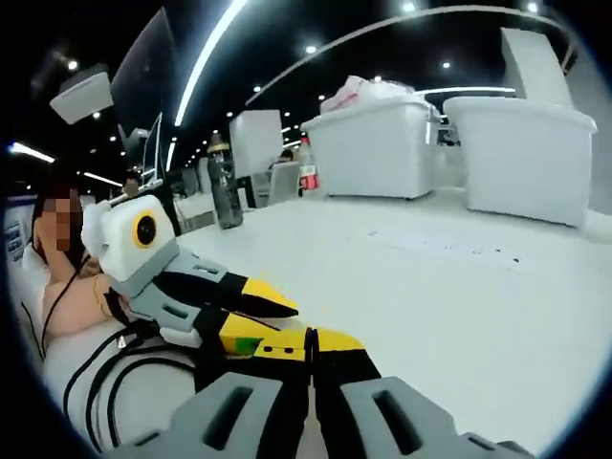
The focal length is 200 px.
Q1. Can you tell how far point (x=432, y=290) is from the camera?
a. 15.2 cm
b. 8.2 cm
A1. a.

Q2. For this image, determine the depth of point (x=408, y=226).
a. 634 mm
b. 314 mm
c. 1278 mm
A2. b.

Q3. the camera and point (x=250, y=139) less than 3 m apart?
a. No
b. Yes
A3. a.

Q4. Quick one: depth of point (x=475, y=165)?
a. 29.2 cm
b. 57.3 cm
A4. a.

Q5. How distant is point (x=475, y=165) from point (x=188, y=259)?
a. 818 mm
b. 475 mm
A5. b.

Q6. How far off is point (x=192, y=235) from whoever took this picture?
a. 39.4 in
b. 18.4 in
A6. b.

